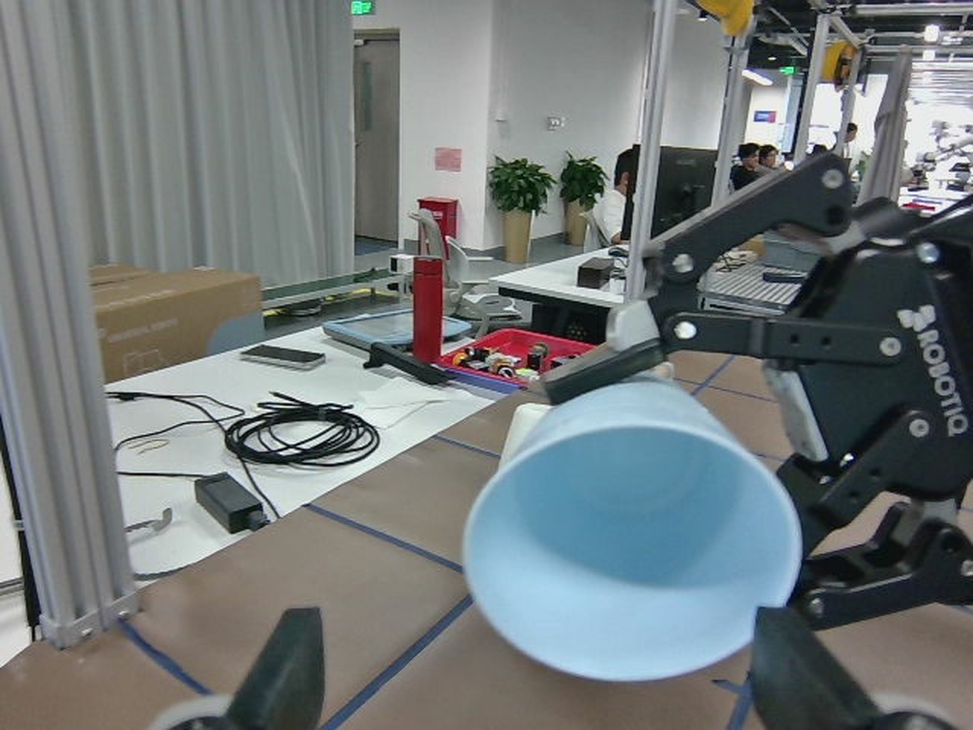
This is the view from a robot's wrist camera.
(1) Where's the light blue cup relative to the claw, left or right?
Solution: Right, judging by the image.
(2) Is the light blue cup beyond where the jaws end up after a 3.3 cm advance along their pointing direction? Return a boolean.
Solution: true
